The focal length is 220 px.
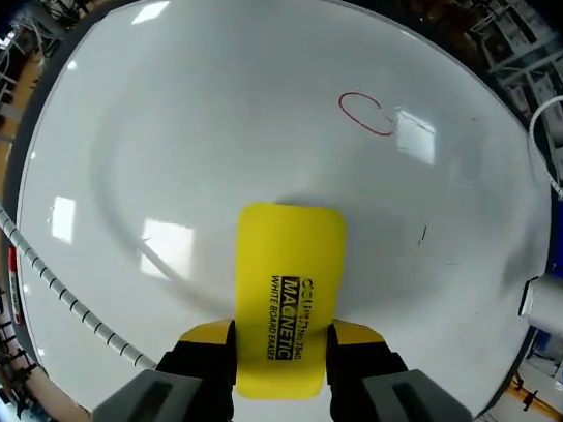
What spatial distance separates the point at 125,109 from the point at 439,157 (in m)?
0.270

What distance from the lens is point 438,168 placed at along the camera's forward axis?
14.9 centimetres

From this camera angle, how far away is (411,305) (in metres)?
0.142

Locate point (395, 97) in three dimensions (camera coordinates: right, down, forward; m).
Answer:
(0.096, -0.098, 0.149)

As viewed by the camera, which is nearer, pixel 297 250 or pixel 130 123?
pixel 297 250

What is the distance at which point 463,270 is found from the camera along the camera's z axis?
147 millimetres

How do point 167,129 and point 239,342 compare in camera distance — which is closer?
point 239,342

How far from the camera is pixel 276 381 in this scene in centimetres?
8.2

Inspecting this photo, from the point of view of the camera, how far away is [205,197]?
13.6cm

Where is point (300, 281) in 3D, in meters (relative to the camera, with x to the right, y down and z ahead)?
(0.008, 0.029, 0.086)

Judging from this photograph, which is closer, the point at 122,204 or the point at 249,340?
the point at 249,340

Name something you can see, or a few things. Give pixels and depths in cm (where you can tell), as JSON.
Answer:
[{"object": "eraser", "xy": [290, 276], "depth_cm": 8.6}, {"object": "red ring", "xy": [365, 113]}]

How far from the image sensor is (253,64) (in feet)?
0.470

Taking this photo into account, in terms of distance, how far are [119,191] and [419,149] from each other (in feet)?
0.781

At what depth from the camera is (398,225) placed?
0.144 metres

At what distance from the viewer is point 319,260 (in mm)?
88

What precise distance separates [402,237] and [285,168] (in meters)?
0.099

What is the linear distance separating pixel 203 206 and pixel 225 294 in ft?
0.196
